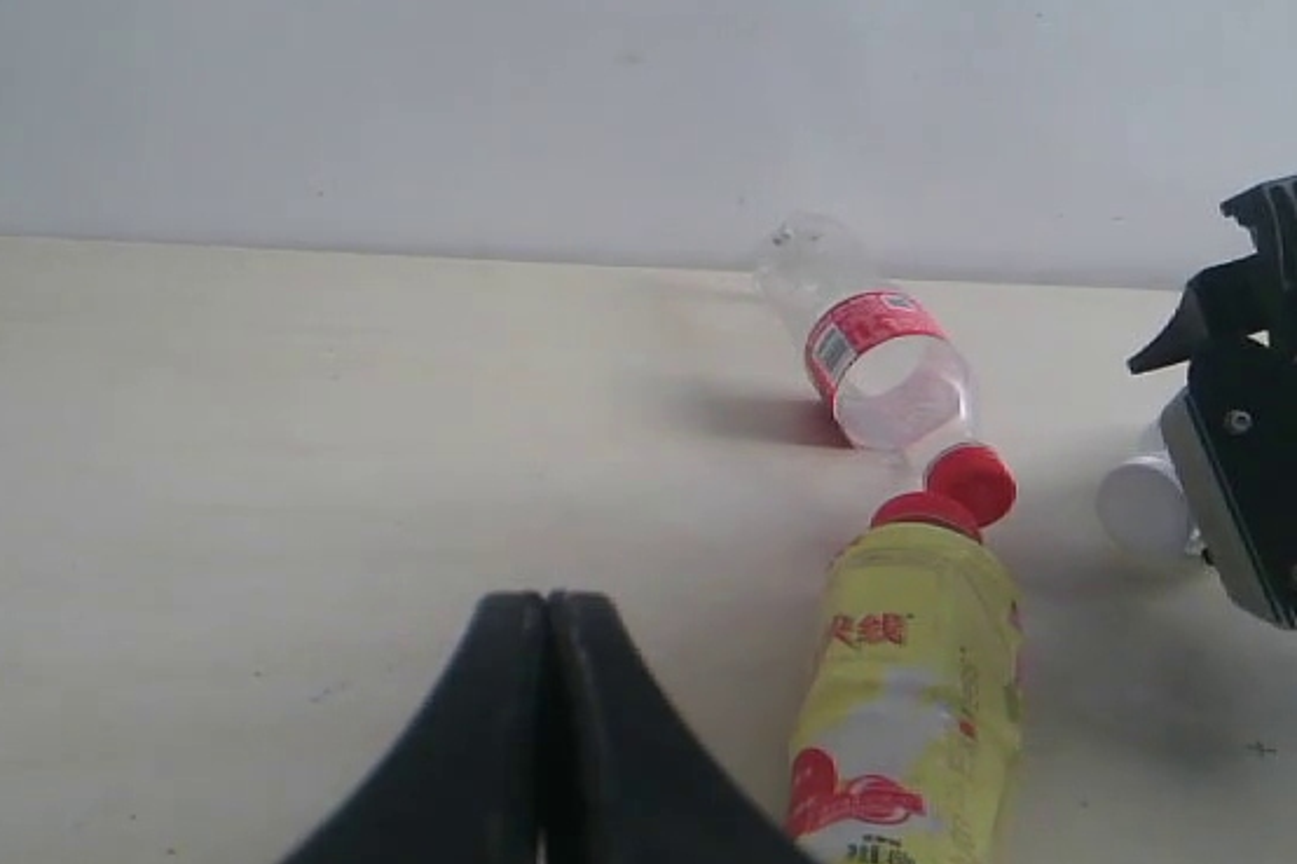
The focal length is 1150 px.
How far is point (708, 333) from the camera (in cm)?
63.5
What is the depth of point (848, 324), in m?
0.539
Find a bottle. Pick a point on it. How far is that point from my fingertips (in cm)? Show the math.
Where the fingertips would meet: pixel (559, 679), depth ≈ 12.0 cm
Bottle: pixel (904, 750), depth ≈ 30.3 cm
Forward = object depth - fingertip depth = 30.3 - 12.0 = 18.3 cm
Right of the fingertips ≈ 9.3 cm
Down from the fingertips ≈ 6.7 cm
Total distance = √(forward² + right² + down²) = √(18.3² + 9.3² + 6.7²) = 21.6 cm
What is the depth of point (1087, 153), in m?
0.716
